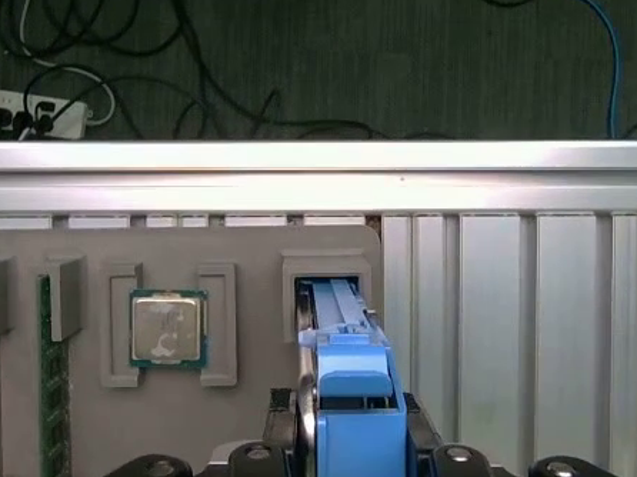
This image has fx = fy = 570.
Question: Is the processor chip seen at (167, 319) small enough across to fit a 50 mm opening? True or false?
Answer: true

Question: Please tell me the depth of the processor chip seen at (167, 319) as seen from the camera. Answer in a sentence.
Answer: The processor chip seen at (167, 319) appears at a camera distance of 268 mm.

